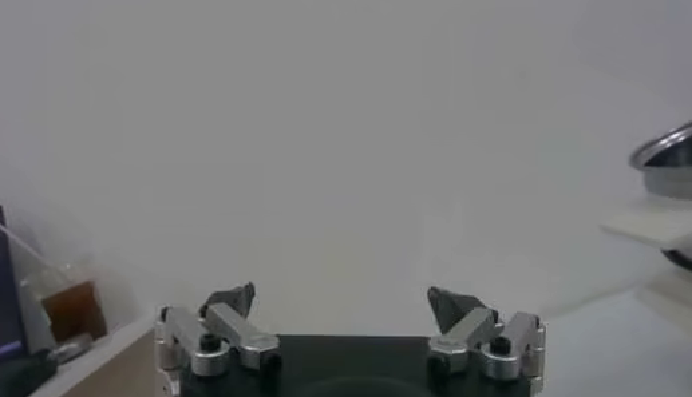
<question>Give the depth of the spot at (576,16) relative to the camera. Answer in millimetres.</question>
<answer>597</answer>
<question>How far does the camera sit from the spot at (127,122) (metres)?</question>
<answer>0.657</answer>
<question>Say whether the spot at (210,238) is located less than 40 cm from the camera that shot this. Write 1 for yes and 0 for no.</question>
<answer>0</answer>
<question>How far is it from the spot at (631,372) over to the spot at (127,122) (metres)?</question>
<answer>0.720</answer>
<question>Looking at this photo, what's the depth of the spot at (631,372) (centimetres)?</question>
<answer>46.6</answer>
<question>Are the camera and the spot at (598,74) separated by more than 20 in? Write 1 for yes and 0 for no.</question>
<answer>1</answer>
